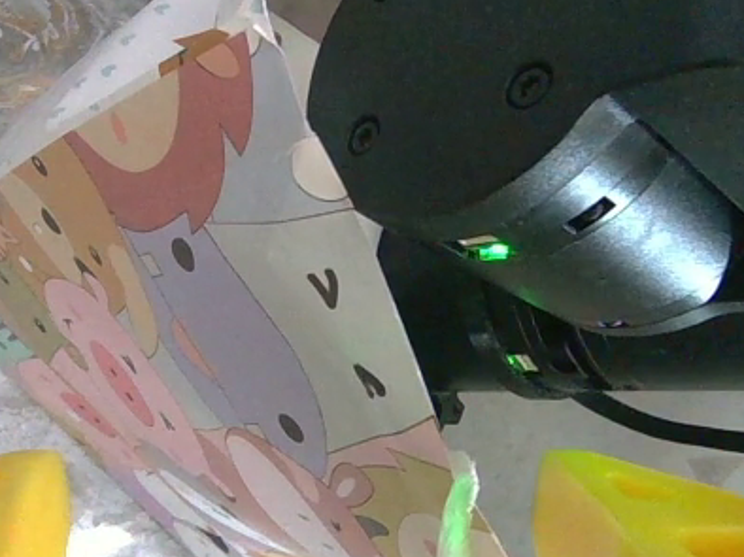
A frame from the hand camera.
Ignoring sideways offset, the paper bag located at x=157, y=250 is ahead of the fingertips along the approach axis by 6.3 cm.
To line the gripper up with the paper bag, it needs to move 2.9 cm to the left.
